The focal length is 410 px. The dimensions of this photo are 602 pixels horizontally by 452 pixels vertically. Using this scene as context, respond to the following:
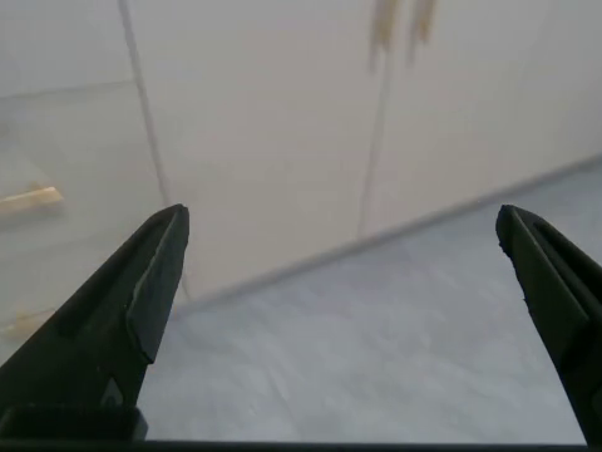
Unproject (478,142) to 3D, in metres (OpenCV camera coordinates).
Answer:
(0.415, -0.196, 0.943)

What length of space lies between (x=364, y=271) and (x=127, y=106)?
25.24 inches

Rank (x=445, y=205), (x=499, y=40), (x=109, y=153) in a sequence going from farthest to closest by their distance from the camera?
(x=445, y=205) > (x=499, y=40) > (x=109, y=153)

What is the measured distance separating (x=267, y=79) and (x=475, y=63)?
431mm

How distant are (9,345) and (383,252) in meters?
0.769

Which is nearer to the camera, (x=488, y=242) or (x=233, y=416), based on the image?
(x=233, y=416)

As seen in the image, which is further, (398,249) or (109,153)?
(398,249)

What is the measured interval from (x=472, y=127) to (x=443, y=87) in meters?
0.176

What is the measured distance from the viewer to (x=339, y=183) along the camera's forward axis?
821 mm

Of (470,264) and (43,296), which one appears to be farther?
(470,264)

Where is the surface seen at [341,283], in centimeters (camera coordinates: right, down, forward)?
(9.5, 13.1, 94.9)

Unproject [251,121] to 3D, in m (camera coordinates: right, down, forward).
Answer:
(-0.075, -0.159, 0.626)

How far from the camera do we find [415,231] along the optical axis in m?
1.084

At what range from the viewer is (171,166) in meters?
0.605

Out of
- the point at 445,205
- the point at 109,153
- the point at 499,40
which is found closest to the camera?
the point at 109,153

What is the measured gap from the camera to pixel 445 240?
1068 millimetres

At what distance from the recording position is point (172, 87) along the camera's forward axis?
1.749ft

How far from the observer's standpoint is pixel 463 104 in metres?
0.825

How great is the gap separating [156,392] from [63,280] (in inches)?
10.40

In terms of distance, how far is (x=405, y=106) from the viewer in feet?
2.460

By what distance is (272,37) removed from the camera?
0.553m

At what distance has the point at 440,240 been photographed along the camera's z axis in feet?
3.502

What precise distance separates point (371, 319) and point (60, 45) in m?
0.719
